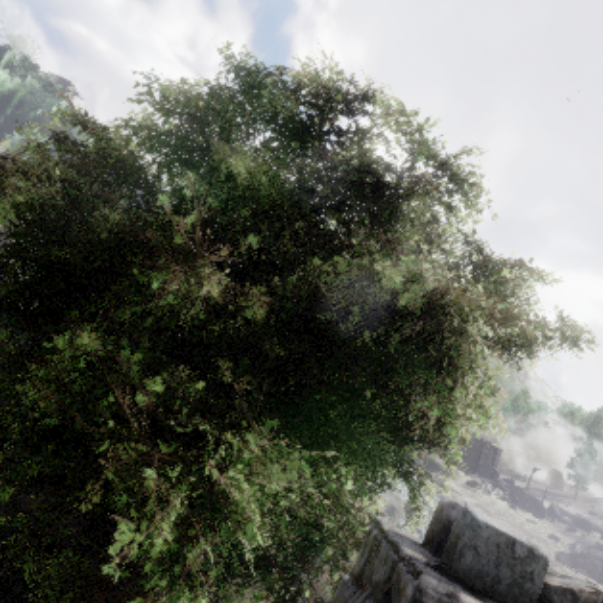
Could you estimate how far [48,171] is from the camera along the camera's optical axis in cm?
765

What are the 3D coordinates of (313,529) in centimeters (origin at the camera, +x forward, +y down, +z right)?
(601, 198, 17)

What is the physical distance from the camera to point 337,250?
30.2 feet

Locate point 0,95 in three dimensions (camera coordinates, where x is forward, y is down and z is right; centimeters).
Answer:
(7165, -2420, -3365)

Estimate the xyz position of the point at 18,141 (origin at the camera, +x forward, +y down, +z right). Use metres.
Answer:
(62.72, -16.50, -27.46)

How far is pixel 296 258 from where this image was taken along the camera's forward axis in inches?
398

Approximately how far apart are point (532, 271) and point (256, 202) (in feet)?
41.1

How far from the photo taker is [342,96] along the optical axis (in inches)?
350

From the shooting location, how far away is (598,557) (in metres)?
74.4

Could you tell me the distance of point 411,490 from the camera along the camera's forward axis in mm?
12850

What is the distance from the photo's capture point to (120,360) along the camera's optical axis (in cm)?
496

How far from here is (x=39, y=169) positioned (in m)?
7.90

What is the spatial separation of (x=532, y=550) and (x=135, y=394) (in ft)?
9.99

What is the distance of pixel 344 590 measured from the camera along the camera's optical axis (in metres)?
4.47
